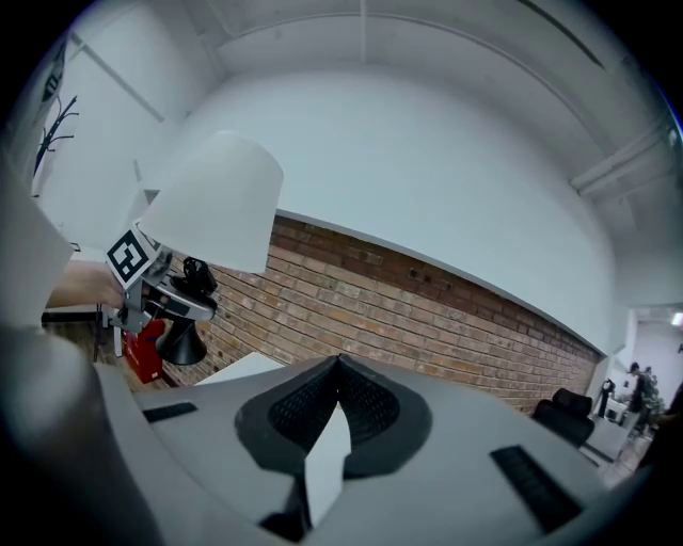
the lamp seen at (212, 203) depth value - 15.1 cm
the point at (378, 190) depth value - 59.8 cm
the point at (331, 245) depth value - 74.2 cm
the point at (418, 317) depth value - 68.2 cm
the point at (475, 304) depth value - 66.4 cm
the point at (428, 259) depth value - 60.6 cm
